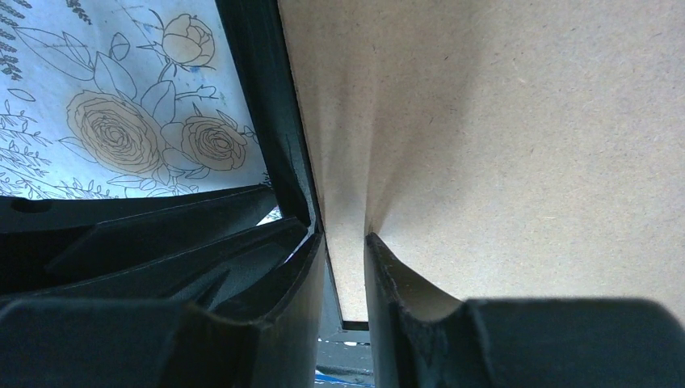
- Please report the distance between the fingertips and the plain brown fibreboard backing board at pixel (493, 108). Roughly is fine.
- Looks like 0.08 m.
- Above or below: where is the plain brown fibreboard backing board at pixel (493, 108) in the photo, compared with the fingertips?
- The plain brown fibreboard backing board at pixel (493, 108) appears above the fingertips in the photo.
